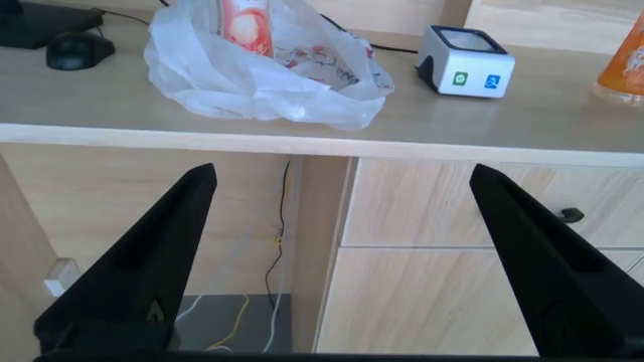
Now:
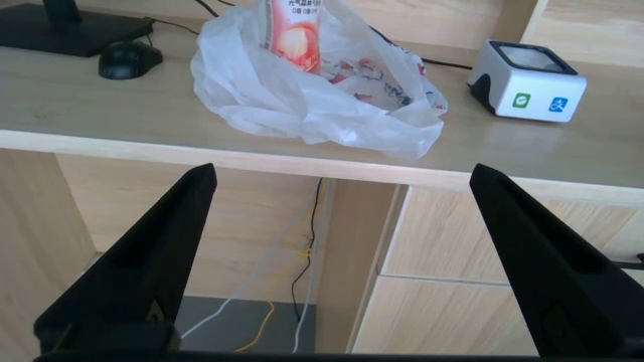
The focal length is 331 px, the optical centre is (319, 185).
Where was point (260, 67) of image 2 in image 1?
[211, 52]
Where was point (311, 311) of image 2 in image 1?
[285, 300]
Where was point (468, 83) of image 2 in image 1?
[415, 66]
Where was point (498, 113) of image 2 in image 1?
[441, 91]
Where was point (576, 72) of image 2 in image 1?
[506, 52]
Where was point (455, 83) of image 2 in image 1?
[404, 67]
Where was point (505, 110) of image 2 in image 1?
[446, 88]
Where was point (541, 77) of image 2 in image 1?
[476, 57]
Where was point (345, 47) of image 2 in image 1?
[299, 35]
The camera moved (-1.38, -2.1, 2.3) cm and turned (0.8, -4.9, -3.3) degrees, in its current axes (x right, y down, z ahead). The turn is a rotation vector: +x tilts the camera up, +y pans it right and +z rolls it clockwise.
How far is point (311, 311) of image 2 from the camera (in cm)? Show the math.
In image 1: (285, 300)
Lens distortion: small
With the camera's turn undone = (285, 300) rotated by (-0.8, 4.9, 3.3) degrees = (307, 303)
Disparity in y = 303 - 311 = -8 px, too small to triangulate
Estimated depth ~ 116.4 cm
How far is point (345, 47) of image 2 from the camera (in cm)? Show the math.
In image 1: (299, 35)
Lens distortion: small
With the camera's turn undone = (299, 35) rotated by (-0.8, 4.9, 3.3) degrees = (336, 41)
Disparity in x = 336 - 345 = -9 px, too small to triangulate
Estimated depth ~ 49.9 cm
